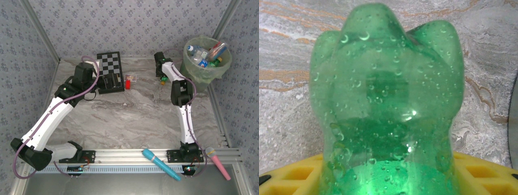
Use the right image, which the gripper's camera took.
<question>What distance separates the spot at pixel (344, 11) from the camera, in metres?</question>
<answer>0.10 m</answer>
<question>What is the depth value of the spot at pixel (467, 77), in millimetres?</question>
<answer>117 mm</answer>
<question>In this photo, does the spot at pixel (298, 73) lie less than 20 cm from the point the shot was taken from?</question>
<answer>yes</answer>
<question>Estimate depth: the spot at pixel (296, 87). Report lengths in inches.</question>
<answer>4 in</answer>
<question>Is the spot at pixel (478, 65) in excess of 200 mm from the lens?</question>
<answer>no</answer>
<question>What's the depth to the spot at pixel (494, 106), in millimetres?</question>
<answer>121 mm</answer>
